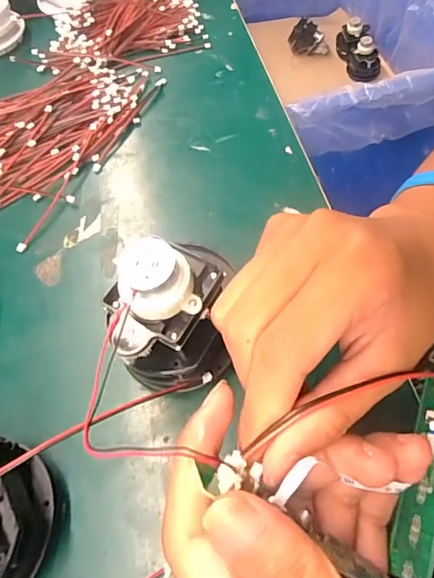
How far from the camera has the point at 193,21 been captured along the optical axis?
388 millimetres

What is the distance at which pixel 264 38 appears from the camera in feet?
3.172

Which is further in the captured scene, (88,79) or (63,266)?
(88,79)

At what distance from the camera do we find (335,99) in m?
0.555

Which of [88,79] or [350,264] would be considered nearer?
[350,264]

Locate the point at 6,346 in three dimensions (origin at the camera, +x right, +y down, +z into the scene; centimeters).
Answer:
(-11.9, 2.7, 29.2)

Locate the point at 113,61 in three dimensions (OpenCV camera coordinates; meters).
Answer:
(-0.093, -0.204, 0.378)

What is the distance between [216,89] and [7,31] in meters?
0.205

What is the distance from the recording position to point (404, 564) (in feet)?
0.639

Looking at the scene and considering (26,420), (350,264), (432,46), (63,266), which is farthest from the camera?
(432,46)

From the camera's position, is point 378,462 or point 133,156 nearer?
point 378,462

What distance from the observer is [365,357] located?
17.1 centimetres

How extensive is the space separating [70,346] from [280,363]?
166 mm

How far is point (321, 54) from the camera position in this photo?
2.927ft

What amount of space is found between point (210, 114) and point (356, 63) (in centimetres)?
64.4

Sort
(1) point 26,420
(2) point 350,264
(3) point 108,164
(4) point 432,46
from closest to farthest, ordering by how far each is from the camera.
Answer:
1. (2) point 350,264
2. (1) point 26,420
3. (3) point 108,164
4. (4) point 432,46

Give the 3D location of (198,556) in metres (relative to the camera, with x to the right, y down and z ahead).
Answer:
(-0.003, 0.077, 0.159)

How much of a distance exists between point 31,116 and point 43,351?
0.188 meters

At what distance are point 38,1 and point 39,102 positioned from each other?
154 mm

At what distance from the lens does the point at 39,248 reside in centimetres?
31.4

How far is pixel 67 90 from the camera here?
365 millimetres

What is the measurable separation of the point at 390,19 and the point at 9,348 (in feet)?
2.813

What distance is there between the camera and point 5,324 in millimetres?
297
